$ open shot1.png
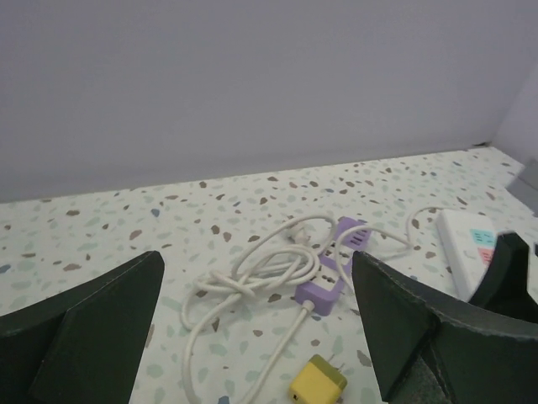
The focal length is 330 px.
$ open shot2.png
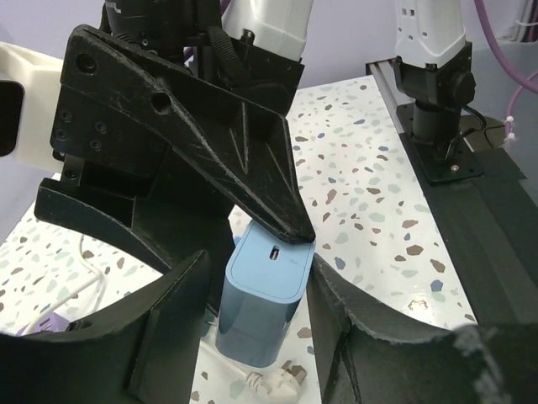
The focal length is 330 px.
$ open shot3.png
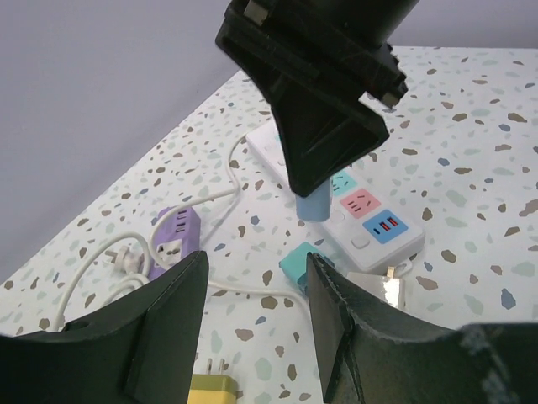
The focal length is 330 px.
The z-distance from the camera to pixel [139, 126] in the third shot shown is 0.623 m.
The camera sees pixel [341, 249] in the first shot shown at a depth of 0.445 m.
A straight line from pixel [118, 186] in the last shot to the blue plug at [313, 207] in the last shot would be 0.429 m long.
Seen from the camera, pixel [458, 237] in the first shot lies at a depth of 0.487 m.
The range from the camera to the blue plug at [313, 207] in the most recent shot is 0.250 m.
